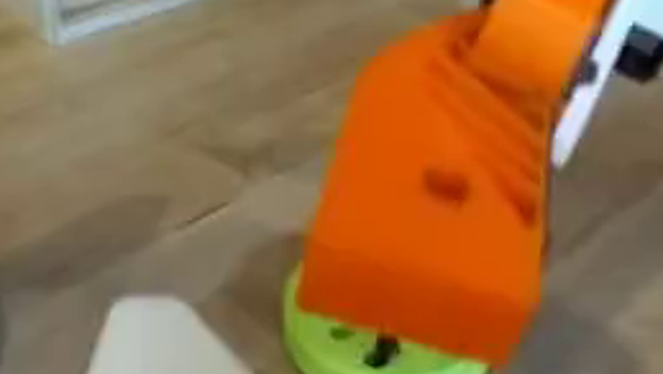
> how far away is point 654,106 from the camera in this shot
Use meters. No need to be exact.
about 0.56 meters
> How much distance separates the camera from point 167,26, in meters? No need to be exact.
about 0.62 meters
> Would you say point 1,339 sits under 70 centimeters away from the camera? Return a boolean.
true
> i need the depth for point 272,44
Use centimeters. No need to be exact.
about 60 centimeters
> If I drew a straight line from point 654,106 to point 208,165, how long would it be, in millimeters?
about 273 millimeters
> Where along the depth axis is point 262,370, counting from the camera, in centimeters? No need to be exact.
about 38 centimeters
